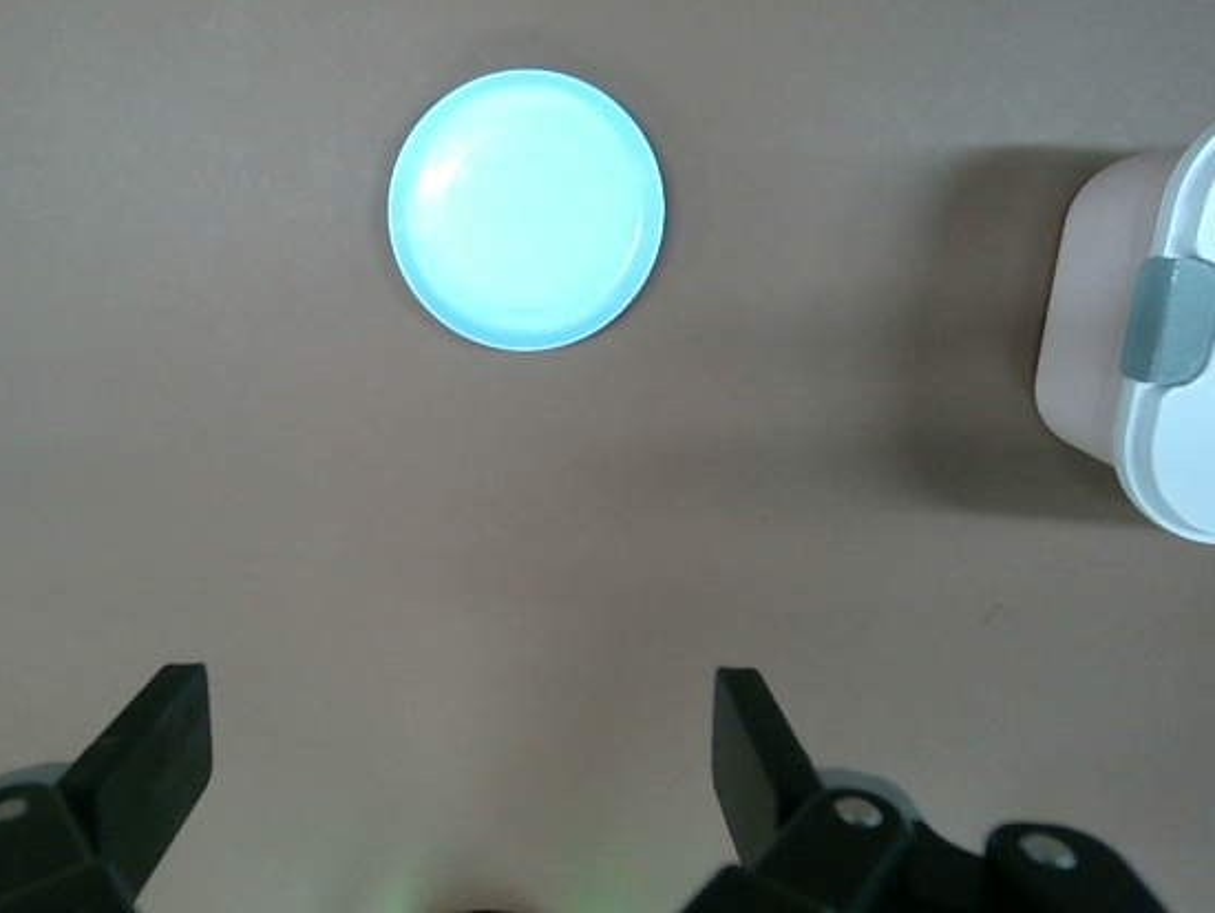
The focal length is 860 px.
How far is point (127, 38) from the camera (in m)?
0.58
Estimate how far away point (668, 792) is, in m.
0.67
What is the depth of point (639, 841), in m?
0.68
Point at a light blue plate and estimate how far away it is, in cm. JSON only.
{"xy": [524, 184], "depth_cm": 58.2}
